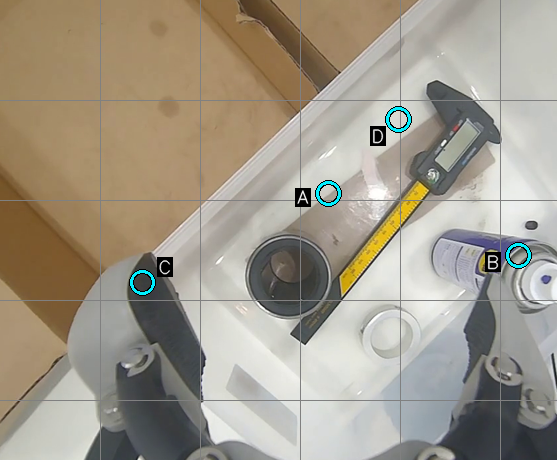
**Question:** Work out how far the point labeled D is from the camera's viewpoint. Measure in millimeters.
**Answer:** 250 millimetres.

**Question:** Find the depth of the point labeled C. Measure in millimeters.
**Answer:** 111 millimetres.

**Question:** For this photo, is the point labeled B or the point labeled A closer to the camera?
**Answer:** The point labeled B.

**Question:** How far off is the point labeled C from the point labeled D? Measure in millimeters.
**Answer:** 225 millimetres.

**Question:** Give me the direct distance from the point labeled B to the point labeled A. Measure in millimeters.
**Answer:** 140 millimetres.

